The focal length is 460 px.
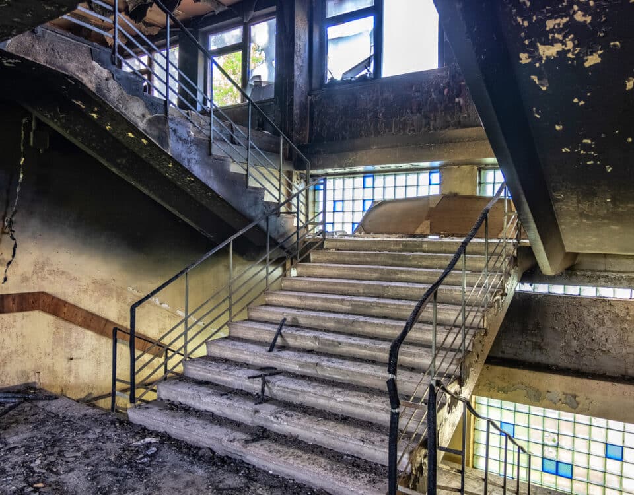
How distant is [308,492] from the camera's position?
3402 mm

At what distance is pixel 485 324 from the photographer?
455cm

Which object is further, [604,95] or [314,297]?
[314,297]

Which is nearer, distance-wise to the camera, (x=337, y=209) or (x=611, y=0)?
(x=611, y=0)

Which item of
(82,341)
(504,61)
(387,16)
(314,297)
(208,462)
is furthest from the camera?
(387,16)

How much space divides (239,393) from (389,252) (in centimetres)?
276

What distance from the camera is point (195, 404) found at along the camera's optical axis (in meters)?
4.59

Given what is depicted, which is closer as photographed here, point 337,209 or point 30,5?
point 30,5

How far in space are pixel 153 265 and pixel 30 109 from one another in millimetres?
3178

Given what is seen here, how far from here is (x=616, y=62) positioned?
8.35ft

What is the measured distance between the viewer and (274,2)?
31.1ft

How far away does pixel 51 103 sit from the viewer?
5211 mm

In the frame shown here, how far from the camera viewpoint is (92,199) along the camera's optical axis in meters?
7.00

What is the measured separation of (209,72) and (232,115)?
65.0 inches

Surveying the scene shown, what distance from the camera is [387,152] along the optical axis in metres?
8.32

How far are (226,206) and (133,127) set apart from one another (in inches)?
63.6

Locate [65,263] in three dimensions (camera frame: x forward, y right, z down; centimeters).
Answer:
(673, -369, 24)

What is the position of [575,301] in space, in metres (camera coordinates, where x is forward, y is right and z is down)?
(5.87, 3.31, 0.69)

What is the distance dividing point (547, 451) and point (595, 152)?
5.34 meters

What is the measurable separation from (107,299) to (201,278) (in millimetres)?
1770

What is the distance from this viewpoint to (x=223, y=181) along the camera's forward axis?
5980 mm

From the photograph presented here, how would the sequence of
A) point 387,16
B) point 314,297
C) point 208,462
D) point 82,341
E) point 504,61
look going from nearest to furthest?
1. point 504,61
2. point 208,462
3. point 314,297
4. point 82,341
5. point 387,16

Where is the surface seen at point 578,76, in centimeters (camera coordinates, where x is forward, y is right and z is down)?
(269, 153, -100)
